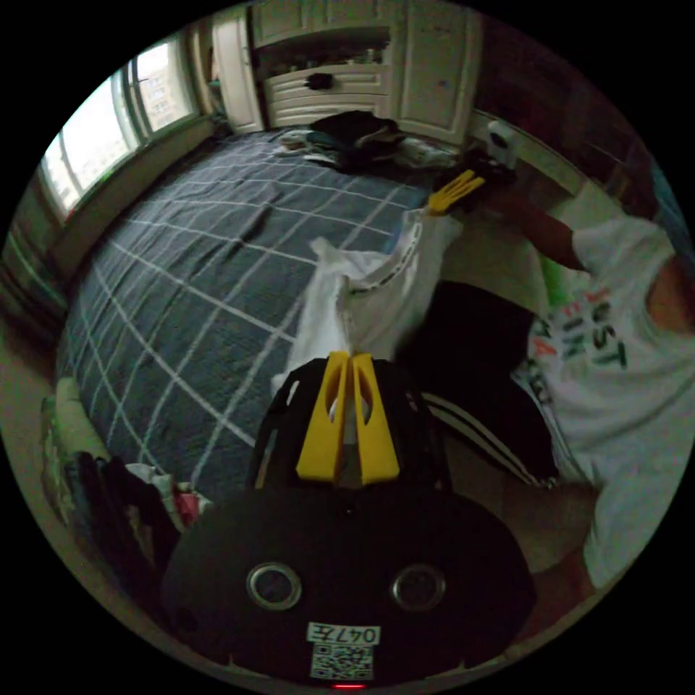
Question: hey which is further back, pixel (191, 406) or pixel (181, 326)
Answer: Pixel (181, 326).

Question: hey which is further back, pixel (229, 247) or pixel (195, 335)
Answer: Pixel (229, 247).

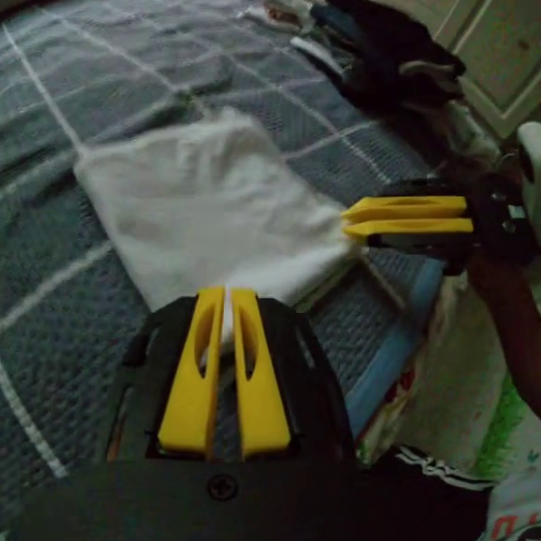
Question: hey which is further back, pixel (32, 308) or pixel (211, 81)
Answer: Pixel (211, 81).

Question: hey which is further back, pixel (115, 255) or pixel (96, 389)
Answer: Pixel (115, 255).

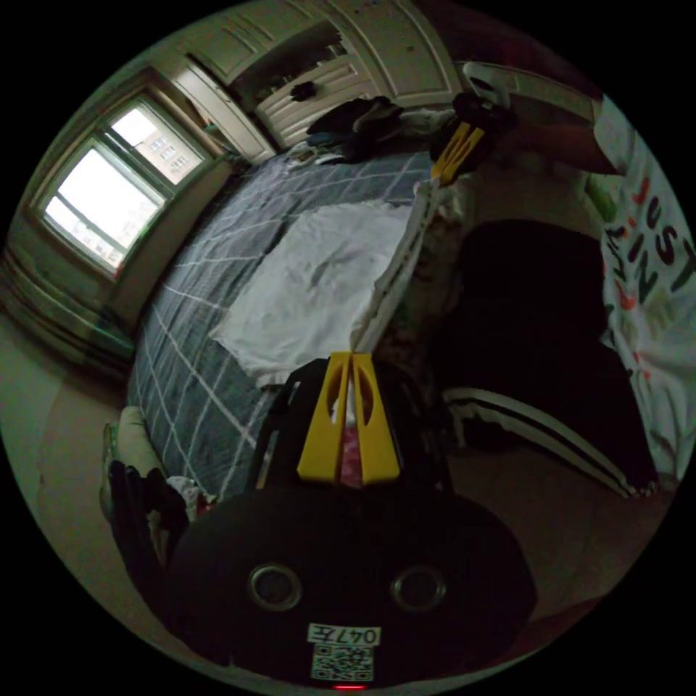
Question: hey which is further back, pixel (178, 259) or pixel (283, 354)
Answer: Pixel (178, 259).

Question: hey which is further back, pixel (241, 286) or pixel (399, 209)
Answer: Pixel (241, 286).

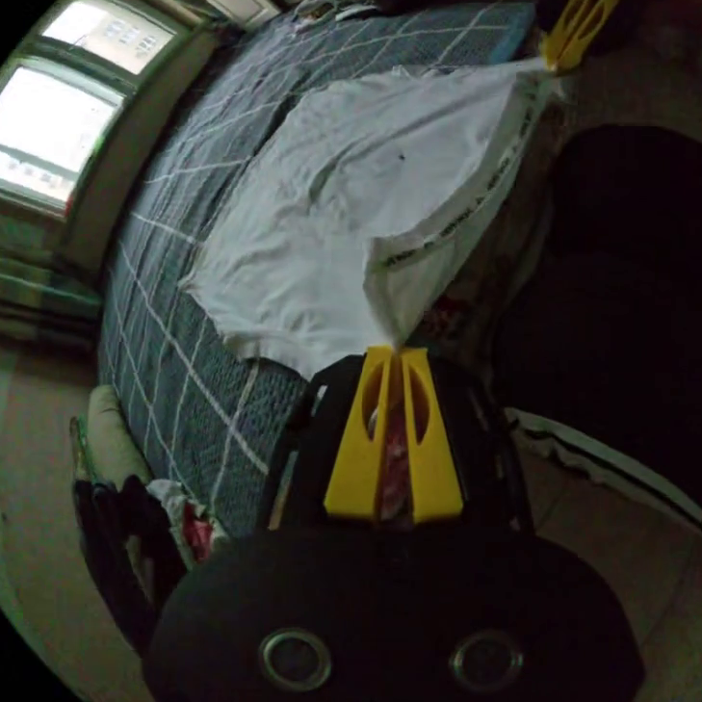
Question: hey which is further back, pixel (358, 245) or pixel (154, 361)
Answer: Pixel (154, 361).

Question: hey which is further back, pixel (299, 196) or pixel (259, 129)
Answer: Pixel (259, 129).

